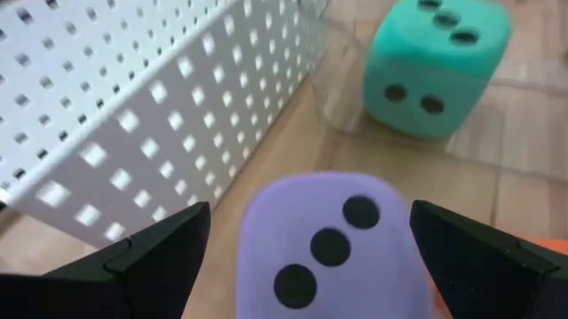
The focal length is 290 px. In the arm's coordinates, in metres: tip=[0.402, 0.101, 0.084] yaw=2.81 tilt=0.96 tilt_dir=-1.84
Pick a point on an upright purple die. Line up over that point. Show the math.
Upright purple die: at (328, 244)
Going straight down, the gripper lands at: (313, 233)
Error right in the picture ~ 0.007 m
Error up in the picture ~ -0.005 m
Picture right, in the arm's axes = (cos(yaw), sin(yaw)) = (cos(2.81), sin(2.81)) = (-0.946, 0.326)
Picture up, in the arm's axes = (-sin(yaw), cos(yaw)) = (-0.326, -0.946)
Move = error right * picture right + error up * picture up = 0.007 * (-0.946, 0.326) + (-0.005) * (-0.326, -0.946) = (-0.005, 0.007) m
Goal = tip + move = (0.402, 0.101) + (-0.005, 0.007) = (0.397, 0.108) m
Length of the move = sqrt((-0.005)**2 + 0.007**2) = 0.009 m
Lined up to begin with (within 0.02 m)? 0.009 < 0.02, so yes
